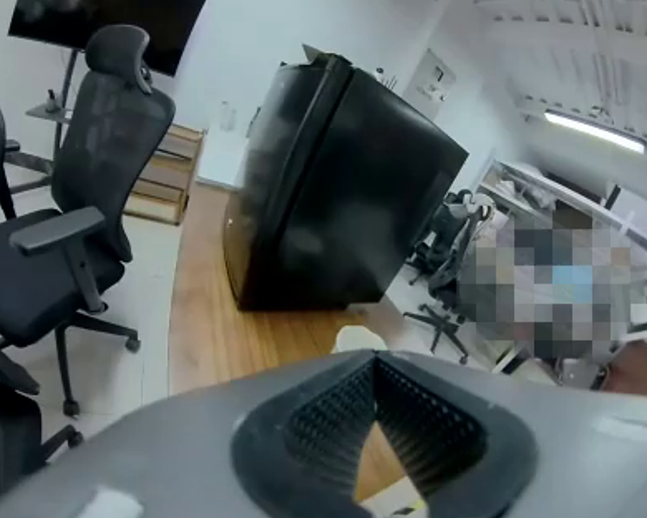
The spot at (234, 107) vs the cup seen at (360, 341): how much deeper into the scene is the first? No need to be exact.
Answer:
Looks like 1.2m.
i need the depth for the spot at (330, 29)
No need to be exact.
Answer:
Close to 1.5m.
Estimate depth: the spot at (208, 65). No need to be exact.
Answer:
I'd estimate 1.4m.
